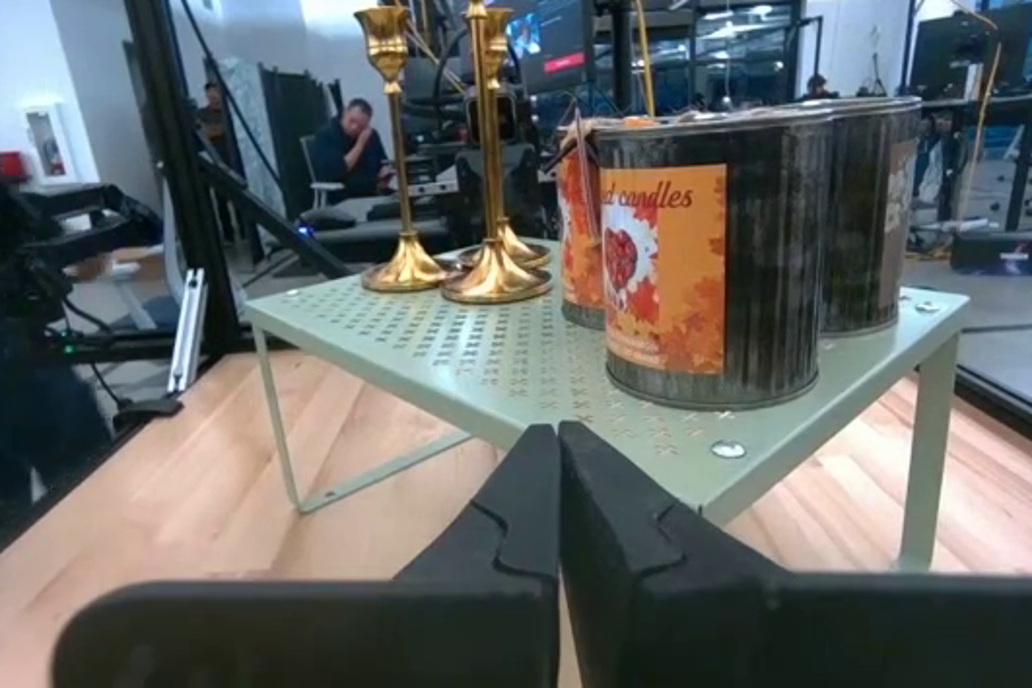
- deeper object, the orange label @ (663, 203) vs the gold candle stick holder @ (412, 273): gold candle stick holder
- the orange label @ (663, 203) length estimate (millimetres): 57
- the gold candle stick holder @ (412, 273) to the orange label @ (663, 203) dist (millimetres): 242
